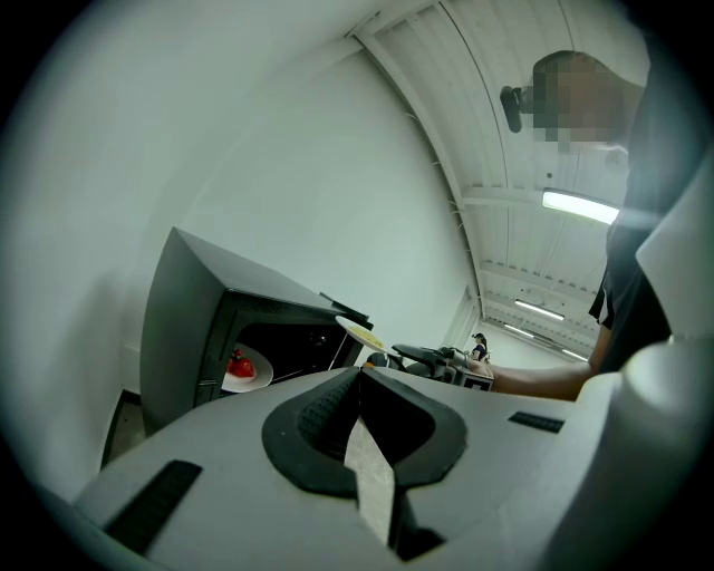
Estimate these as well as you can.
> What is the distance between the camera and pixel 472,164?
roughly 53.7 inches
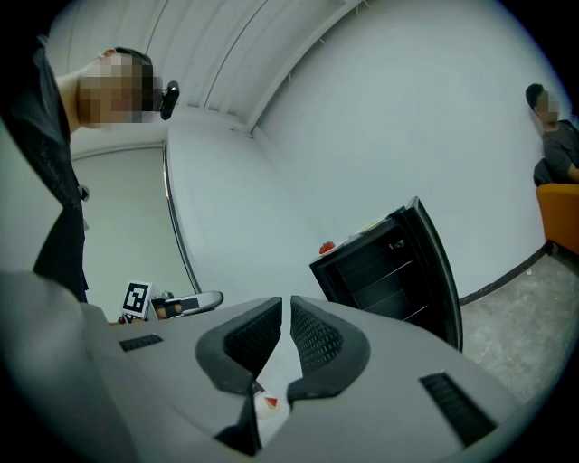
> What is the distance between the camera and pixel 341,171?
roughly 40.0 inches
